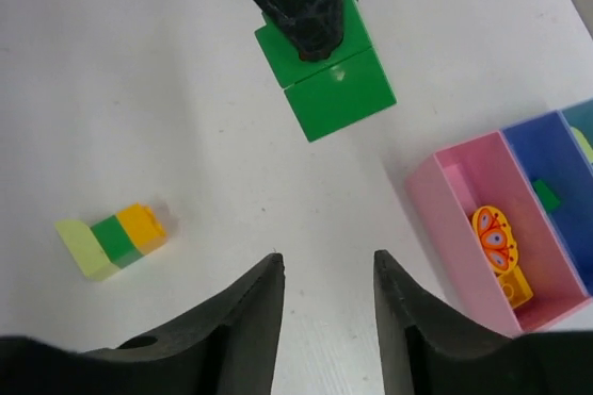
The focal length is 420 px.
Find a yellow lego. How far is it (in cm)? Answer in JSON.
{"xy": [145, 231], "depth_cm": 32.2}
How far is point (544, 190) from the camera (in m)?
0.431
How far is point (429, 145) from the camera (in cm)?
44.1
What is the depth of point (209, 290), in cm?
34.8
